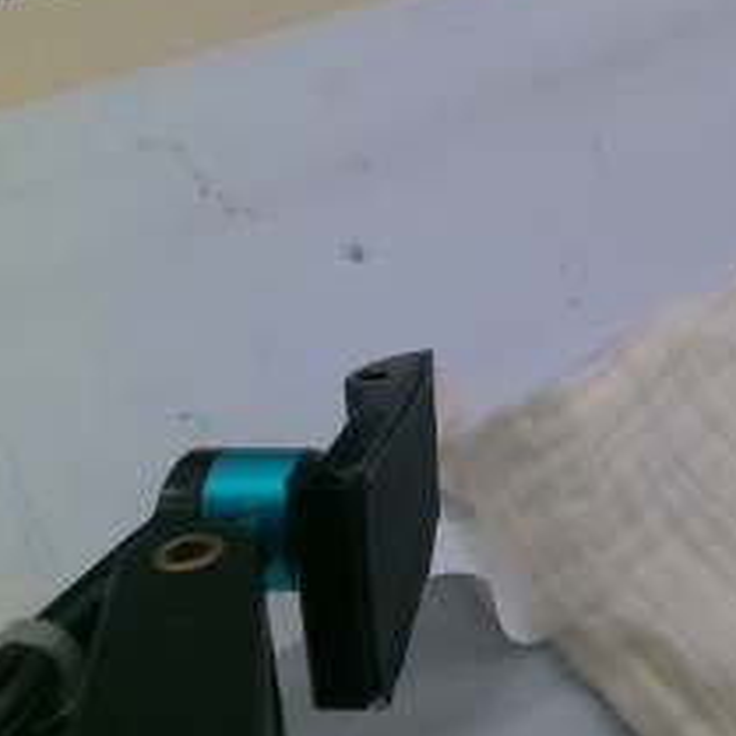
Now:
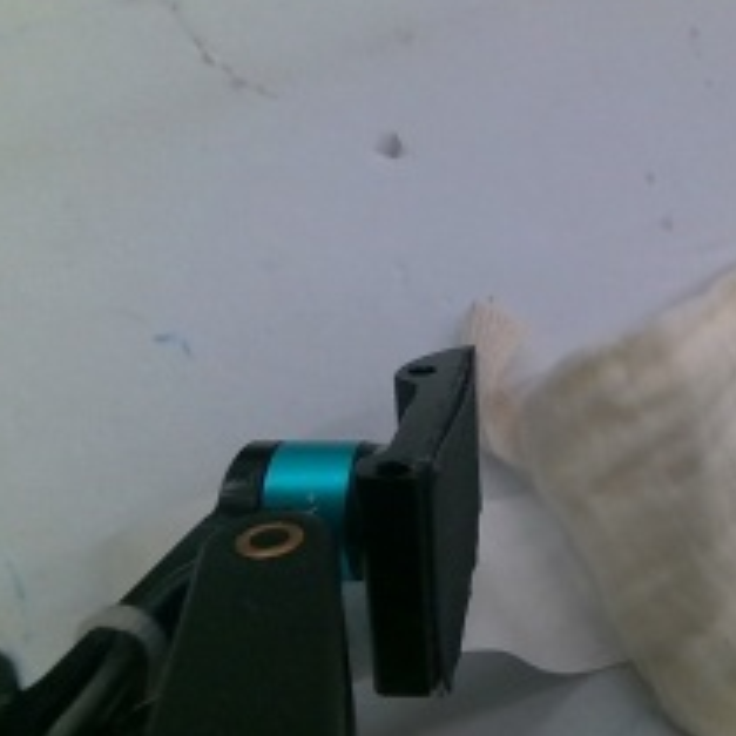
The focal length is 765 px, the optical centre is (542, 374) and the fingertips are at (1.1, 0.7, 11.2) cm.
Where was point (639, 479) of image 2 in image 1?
[548, 501]
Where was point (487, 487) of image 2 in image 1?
[437, 515]
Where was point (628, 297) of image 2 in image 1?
[543, 363]
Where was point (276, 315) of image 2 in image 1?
[269, 393]
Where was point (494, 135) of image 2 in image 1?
[434, 238]
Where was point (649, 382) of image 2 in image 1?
[551, 429]
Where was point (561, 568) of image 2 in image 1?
[494, 569]
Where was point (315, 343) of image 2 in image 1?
[300, 413]
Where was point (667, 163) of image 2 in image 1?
[573, 253]
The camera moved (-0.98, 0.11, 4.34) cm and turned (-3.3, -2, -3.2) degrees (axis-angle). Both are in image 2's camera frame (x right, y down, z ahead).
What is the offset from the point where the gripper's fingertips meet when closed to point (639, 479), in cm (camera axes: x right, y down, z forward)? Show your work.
Match in image 1: (548, 501)
Lens distortion: small
Corrected for the turn = (548, 501) rotated by (3.3, 2, 3.2) degrees = (569, 457)
Disparity in x = 569 − 639 = -70 px
Pixels from centre = 569 − 542 = 27 px
Depth = (focal length × move right − pixels from centre × move ahead) ÷ disparity = (765 × (-0.98) − 27 × 4.34) ÷ (-70) = (-749.7 − 117.18) ÷ (-70) = -866.88 ÷ (-70) = 12.4 cm
Right of the camera = (x − centre x) × depth ÷ focal length = (639 − 542) × 12.4 ÷ 765 = 1.6 cm
Down from the camera = (y − centre y) × depth ÷ focal length = (479 − 374) × 12.4 ÷ 765 = 1.7 cm
From the fingertips = (right, down, depth) − fingertips = (1.6, 1.7, 12.4) − (1.1, 0.7, 11.2) = (0.5, 1.0, 1.2) cm
Between the fingers? maybe
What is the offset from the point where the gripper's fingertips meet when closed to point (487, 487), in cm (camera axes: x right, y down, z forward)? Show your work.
Match in image 1: (437, 515)
Lens distortion: small
Corrected for the turn = (437, 515) rotated by (3.3, 2, 3.2) degrees = (458, 464)
Disparity in x = 458 − 487 = -29 px
Pixels from centre = 458 − 542 = -84 px
Depth = (focal length × move right − pixels from centre × move ahead) ÷ disparity = (765 × (-0.98) − (-84) × 4.34) ÷ (-29) = (-749.7 − (-364.56)) ÷ (-29) = -385.14 ÷ (-29) = 13.3 cm
Right of the camera = (x − centre x) × depth ÷ focal length = (487 − 542) × 13.3 ÷ 765 = -1.0 cm
Down from the camera = (y − centre y) × depth ÷ focal length = (487 − 374) × 13.3 ÷ 765 = 2.0 cm
From the fingertips = (right, down, depth) − fingertips = (-1.0, 2.0, 13.3) − (1.1, 0.7, 11.2) = (-2.1, 1.3, 2.1) cm
Between the fingers? no
